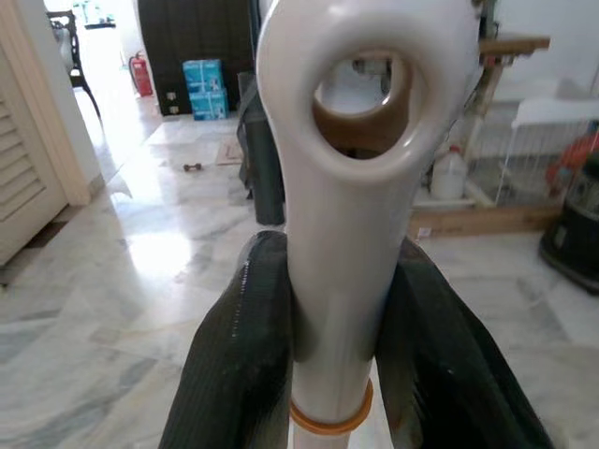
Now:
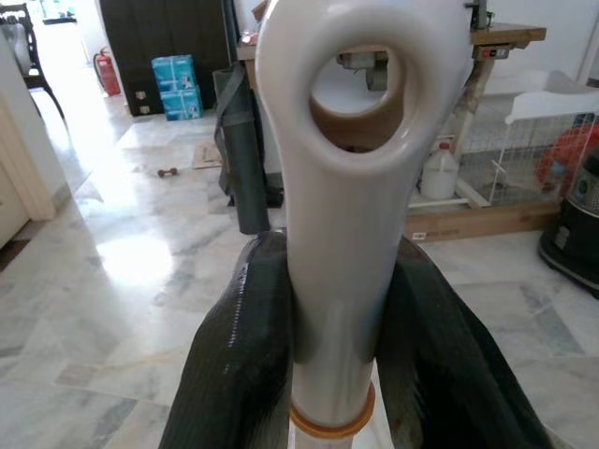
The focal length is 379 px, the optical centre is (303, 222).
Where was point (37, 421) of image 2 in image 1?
[72, 371]
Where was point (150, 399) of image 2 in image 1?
[168, 360]
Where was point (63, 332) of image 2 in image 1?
[94, 301]
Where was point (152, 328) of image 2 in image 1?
[172, 301]
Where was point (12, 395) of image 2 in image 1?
[51, 349]
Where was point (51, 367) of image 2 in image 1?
[84, 328]
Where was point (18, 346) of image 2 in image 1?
[56, 310]
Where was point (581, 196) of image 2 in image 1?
[579, 198]
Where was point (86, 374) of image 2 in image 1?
[113, 336]
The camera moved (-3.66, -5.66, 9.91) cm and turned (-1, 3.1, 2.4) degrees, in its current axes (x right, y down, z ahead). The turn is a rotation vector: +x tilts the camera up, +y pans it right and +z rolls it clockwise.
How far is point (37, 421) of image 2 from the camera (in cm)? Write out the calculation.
In image 1: (72, 371)
Lens distortion: small
Without the rotation = (72, 371) rotated by (1, -3.1, -2.4) degrees = (51, 379)
Parallax in y = 379 - 421 = -42 px
Pixels from centre = 379 - 222 = 157 px
Depth = (focal length × move down - pixels from centre × move ahead) / parallax = (379 × (-5.66) - 157 × 9.91) / (-42) = (-2145.14 - 1555.87) / (-42) = -3701.01 / (-42) = 88.1 cm
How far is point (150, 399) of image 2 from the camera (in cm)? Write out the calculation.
In image 1: (168, 360)
Lens distortion: small
Without the rotation = (168, 360) rotated by (1, -3.1, -2.4) degrees = (151, 361)
Parallax in y = 361 - 399 = -38 px
Pixels from centre = 361 - 222 = 139 px
Depth = (focal length × move down - pixels from centre × move ahead) / parallax = (379 × (-5.66) - 139 × 9.91) / (-38) = (-2145.14 - 1377.49) / (-38) = -3522.63 / (-38) = 92.7 cm
